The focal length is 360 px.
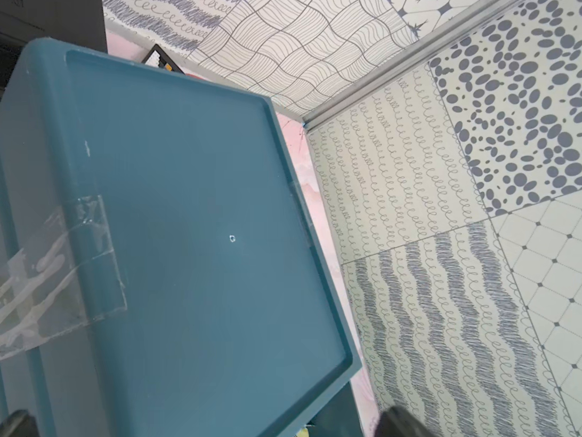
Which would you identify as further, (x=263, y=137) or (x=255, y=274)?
(x=263, y=137)

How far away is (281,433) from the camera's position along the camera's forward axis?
0.597ft

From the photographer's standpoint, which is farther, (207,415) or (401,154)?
(401,154)

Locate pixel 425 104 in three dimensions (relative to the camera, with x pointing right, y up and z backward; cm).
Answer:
(25.9, 21.7, -81.7)

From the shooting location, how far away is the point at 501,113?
2.431ft

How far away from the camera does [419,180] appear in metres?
0.806

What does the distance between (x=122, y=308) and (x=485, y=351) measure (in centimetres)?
73.0

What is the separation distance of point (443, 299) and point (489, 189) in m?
0.203

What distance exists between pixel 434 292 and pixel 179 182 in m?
0.688

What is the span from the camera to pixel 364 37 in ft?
2.427

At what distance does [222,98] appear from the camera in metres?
0.241

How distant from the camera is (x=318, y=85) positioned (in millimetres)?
833

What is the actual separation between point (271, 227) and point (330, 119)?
74.1 cm

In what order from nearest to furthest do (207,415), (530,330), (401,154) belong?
1. (207,415)
2. (530,330)
3. (401,154)

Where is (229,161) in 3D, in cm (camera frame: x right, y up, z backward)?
(-4.0, 3.4, -22.5)

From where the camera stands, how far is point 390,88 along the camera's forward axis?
2.829 ft

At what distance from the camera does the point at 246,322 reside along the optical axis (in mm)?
193

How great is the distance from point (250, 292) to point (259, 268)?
0.018 metres

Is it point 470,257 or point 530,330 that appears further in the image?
point 470,257

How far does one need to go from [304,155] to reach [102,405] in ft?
2.432

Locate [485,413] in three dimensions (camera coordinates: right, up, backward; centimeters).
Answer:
(32.3, -31.8, -70.8)

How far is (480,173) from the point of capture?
0.748 meters

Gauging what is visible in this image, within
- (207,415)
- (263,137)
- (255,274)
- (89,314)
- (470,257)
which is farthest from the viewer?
(470,257)
